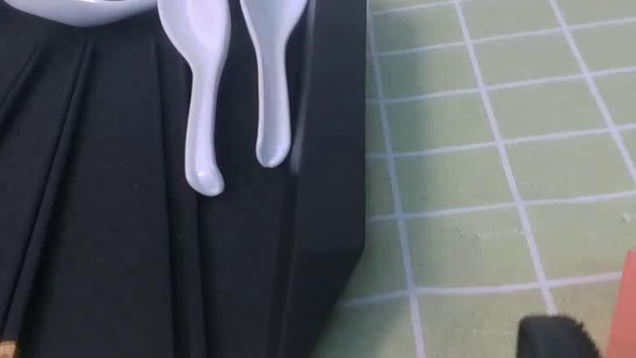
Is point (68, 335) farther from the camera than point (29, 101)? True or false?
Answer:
False
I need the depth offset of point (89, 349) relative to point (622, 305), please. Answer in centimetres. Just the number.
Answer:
5.4
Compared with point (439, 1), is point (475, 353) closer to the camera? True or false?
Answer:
True
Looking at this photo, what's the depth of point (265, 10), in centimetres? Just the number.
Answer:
42.9
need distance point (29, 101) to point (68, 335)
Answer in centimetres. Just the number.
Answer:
17.9
